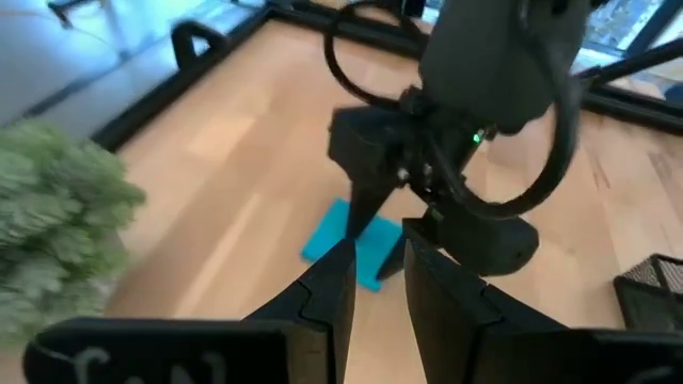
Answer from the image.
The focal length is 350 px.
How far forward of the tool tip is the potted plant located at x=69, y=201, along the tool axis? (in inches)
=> about 2.7 inches
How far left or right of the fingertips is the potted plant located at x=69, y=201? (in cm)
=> left: 15.4 centimetres
